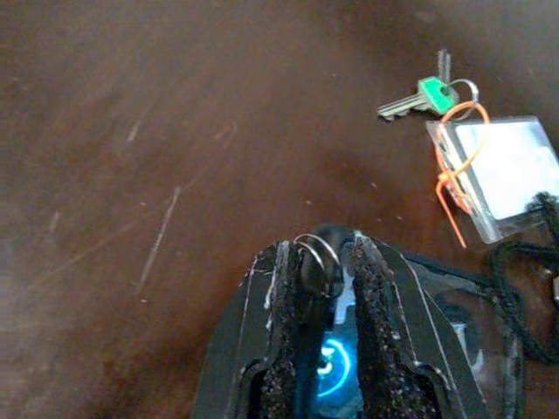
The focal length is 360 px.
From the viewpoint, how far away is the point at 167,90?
5.24 inches

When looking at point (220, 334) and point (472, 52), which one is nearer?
point (220, 334)

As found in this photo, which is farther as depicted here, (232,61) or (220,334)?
(232,61)

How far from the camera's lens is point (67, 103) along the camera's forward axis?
0.385 feet

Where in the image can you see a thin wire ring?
(316, 254)

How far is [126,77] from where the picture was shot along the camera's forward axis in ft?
0.421

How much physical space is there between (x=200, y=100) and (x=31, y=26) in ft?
0.194

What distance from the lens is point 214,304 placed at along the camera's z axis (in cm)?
11.6

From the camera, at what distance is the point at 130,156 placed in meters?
0.120

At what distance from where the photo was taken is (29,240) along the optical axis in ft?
0.332

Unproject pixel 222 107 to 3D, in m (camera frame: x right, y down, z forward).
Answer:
(-0.024, -0.039, 0.140)

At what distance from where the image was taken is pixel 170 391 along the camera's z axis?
10.3 cm

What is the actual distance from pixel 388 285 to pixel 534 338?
137mm

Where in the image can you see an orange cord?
(454, 175)

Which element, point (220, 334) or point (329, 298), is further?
point (329, 298)

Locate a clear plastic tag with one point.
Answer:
(502, 175)

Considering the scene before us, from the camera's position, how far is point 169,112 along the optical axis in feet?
0.429

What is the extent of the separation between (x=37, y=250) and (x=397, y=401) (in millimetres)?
101

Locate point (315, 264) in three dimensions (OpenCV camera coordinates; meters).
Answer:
(0.010, 0.018, 0.110)
